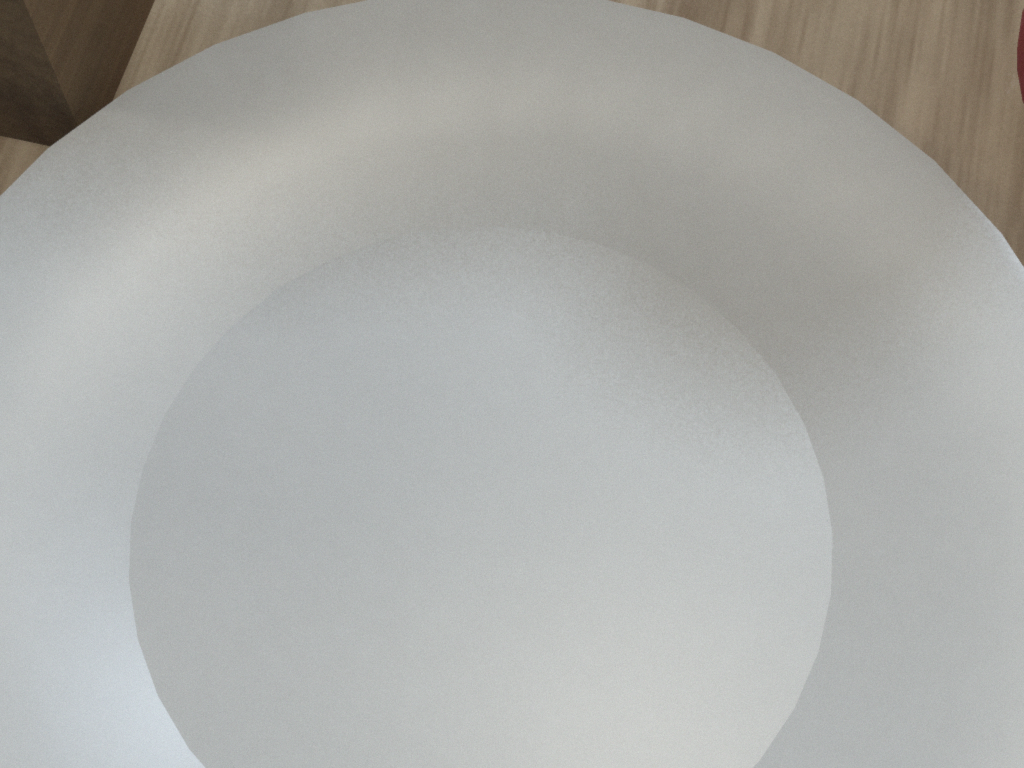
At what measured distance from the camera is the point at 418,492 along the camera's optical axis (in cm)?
30.0

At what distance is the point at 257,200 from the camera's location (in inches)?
12.61

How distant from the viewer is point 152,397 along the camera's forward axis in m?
0.31

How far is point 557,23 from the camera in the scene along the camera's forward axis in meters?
0.33

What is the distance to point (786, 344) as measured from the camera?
0.31 meters

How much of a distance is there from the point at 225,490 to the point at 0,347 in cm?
4.9

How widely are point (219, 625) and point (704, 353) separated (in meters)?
0.10

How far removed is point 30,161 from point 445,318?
0.09 meters

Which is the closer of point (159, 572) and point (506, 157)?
point (159, 572)

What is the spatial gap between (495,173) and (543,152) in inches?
0.40

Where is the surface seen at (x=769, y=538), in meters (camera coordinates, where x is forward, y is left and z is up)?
(0.296, -0.046, -0.028)

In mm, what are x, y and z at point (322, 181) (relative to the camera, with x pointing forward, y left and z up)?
(323, 37, 39)

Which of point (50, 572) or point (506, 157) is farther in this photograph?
point (506, 157)

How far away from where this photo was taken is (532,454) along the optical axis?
0.30 meters

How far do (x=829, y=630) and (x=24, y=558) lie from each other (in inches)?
5.54

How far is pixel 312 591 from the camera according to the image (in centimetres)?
29.2

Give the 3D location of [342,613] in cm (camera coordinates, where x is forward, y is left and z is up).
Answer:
(29.1, 3.0, -4.0)

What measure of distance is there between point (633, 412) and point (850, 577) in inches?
1.94

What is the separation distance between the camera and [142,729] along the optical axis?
0.28 metres

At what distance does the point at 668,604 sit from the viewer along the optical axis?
0.955 ft
